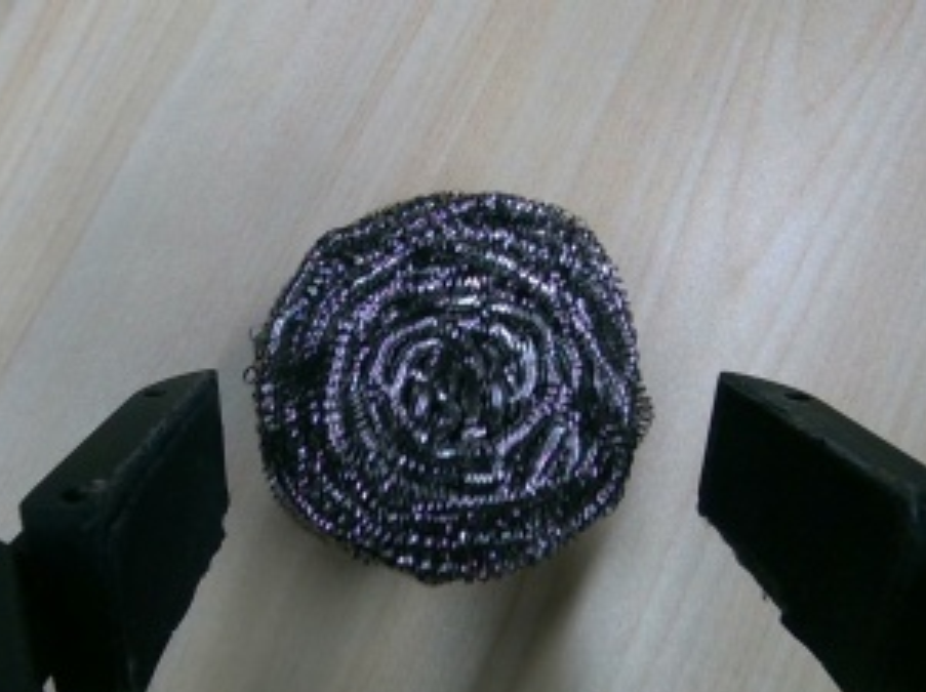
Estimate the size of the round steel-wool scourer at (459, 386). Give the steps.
Actual size ≈ 5.3 cm
Opposite edges: (260, 428), (636, 350)
Apparent size = √((636 - 260)² + (428 - 350)²) = 384 px
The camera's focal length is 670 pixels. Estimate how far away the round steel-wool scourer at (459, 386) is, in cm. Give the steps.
Distance = focal length · actual size / apparent size = 670 · 5.3 / 384 = 9.2 cm
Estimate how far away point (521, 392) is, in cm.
8.8
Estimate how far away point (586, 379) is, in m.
0.089
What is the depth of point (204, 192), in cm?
13.1
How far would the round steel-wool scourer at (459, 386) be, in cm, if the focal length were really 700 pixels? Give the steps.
Distance = focal length · actual size / apparent size = 700 · 5.3 / 384 = 9.7 cm
